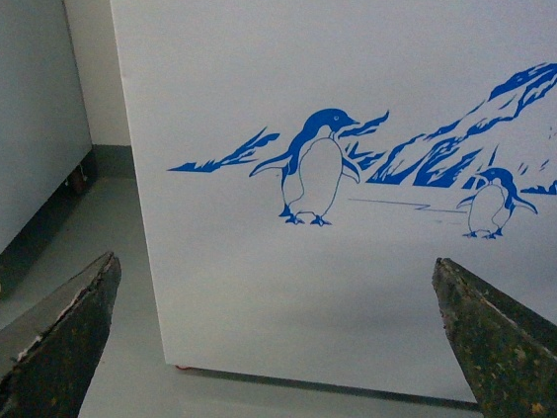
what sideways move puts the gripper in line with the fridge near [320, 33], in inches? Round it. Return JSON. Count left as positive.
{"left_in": -2}
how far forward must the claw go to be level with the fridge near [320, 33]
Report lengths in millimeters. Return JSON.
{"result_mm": 256}
